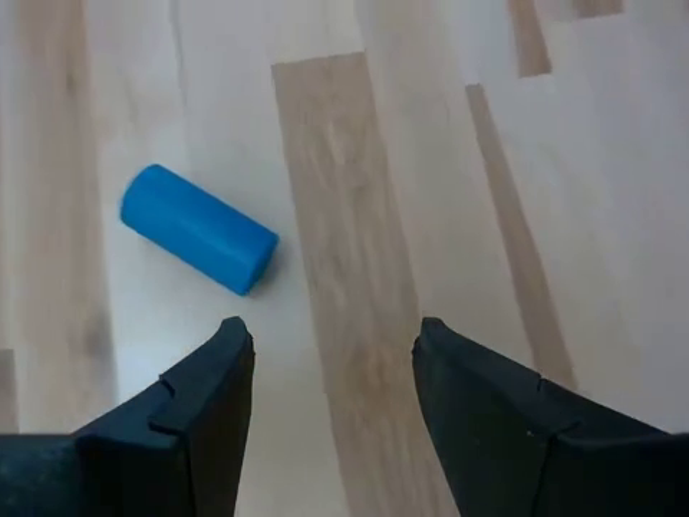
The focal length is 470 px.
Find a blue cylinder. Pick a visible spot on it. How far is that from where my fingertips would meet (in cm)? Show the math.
Where the fingertips would meet: pixel (331, 344), depth ≈ 11.0 cm
Blue cylinder: pixel (195, 227), depth ≈ 18.1 cm
Ahead = object depth - fingertip depth = 18.1 - 11.0 = 7.1 cm
Right of the fingertips ≈ -4.6 cm
Down from the fingertips ≈ -3.3 cm
Total distance = √(ahead² + right² + down²) = √(7.1² + (-4.6)² + (-3.3)²) = 9.1 cm
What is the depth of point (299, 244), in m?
0.207
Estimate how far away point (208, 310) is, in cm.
20.2
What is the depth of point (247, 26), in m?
0.227
